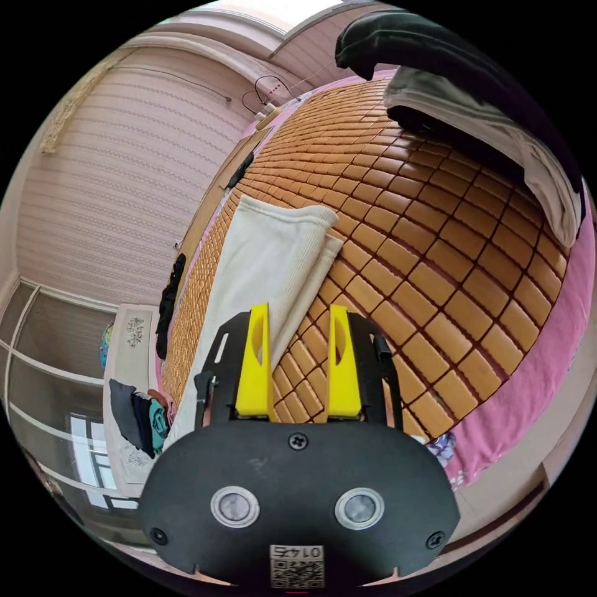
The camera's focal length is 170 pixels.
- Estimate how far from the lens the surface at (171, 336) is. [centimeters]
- 86.3 centimeters
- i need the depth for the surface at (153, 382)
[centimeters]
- 111.3 centimeters
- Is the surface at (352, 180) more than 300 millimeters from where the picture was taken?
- no
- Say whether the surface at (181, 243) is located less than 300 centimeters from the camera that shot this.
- yes
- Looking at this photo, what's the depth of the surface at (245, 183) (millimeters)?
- 503 millimeters
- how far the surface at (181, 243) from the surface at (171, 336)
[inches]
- 43.7 inches
